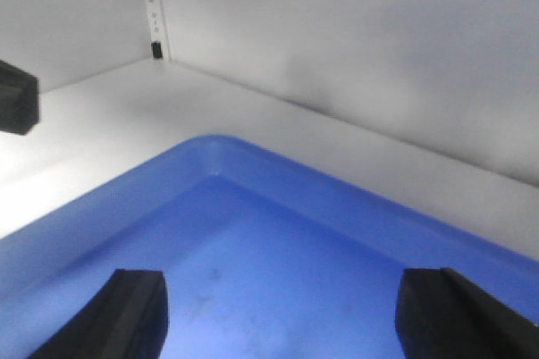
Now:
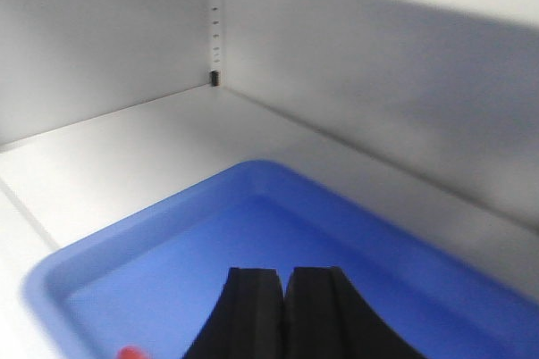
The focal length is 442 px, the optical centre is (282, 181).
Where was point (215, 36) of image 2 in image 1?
[151, 0]
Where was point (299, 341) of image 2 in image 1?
on the gripper
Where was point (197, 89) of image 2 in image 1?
[137, 64]
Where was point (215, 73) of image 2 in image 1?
[157, 45]
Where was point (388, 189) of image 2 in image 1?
[369, 158]
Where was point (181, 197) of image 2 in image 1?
[109, 189]
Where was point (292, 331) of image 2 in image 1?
on the gripper
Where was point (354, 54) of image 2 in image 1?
[314, 0]
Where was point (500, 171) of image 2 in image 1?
[498, 124]
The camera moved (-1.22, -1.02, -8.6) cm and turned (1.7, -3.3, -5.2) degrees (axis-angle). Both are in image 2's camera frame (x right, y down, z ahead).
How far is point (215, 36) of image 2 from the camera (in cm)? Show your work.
Match in image 1: (151, 0)
Lens distortion: small
With the camera's turn undone = (151, 0) rotated by (-1.7, 3.3, 5.2) degrees = (195, 8)
Shift in y = 8 - 36 = -28 px
Pixels from centre = 8 - 181 = -173 px
Depth = (focal length * move down - pixels from centre * move ahead) / shift = (442 * (-1.02) - (-173) * (-8.6)) / (-28) = (-450.84 - 1487.8) / (-28) = -1938.64 / (-28) = 69.2 cm
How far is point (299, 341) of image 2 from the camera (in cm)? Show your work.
Match in image 1: it moves with the camera, so can't triangulate
Estimated depth ~ 9.0 cm
